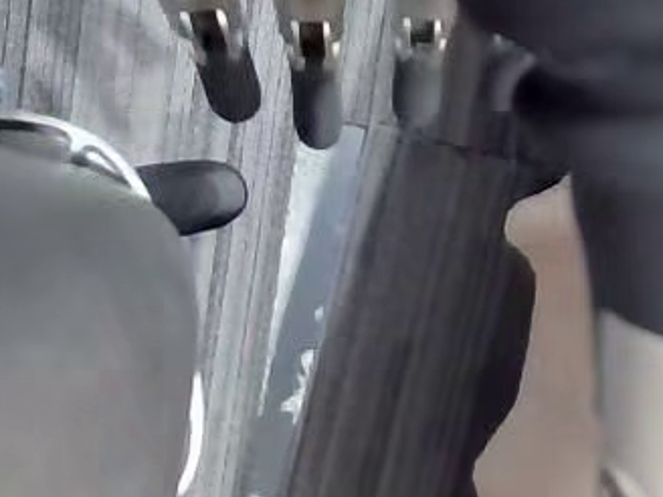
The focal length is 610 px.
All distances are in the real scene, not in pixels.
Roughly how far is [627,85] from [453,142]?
0.61 metres

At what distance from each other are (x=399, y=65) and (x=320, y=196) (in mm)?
445

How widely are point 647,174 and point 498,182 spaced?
62.8cm

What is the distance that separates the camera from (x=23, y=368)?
145 millimetres

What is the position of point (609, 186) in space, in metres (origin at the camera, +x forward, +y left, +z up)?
(0.054, -0.025, 0.006)

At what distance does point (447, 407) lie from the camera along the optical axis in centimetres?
66.7

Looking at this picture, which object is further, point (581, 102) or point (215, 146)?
point (215, 146)

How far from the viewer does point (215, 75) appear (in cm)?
16.0

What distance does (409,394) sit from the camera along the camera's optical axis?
65.7 cm

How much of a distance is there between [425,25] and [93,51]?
46.8 centimetres

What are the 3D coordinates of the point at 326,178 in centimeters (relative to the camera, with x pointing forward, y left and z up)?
(61.0, 0.3, 7.0)

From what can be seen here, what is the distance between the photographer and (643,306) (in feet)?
0.19

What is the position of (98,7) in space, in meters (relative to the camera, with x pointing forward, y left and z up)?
(0.538, 0.198, 0.208)

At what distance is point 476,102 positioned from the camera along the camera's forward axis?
636 millimetres

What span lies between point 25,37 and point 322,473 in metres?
0.49

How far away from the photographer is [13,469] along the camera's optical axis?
13.5 cm

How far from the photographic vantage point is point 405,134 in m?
0.62

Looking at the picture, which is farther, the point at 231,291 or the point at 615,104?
the point at 231,291

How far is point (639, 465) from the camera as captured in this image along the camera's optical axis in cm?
6.8

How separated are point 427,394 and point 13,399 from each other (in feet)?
1.85
